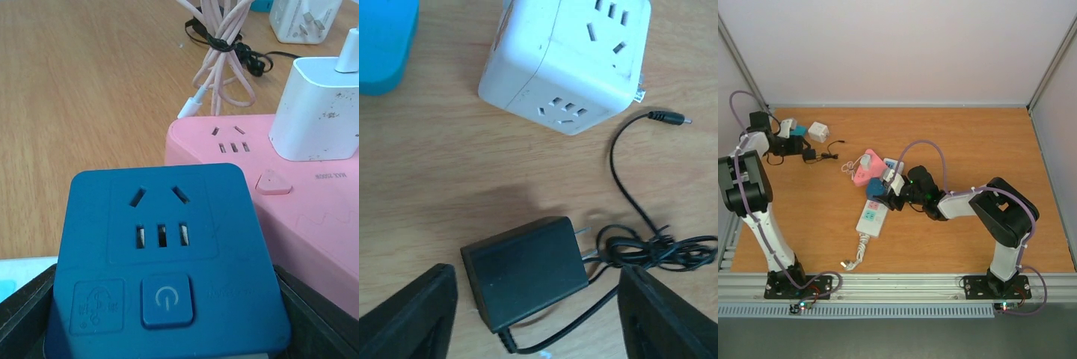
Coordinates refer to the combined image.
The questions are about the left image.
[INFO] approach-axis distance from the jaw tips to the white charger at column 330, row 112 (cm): 5.2
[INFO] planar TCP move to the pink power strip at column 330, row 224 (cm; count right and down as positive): [+6.8, -0.2]
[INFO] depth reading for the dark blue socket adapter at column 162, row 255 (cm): 8.0
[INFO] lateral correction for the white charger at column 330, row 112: right
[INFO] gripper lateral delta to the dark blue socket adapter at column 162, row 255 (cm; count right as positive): -0.1
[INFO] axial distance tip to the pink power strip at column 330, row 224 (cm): 3.0
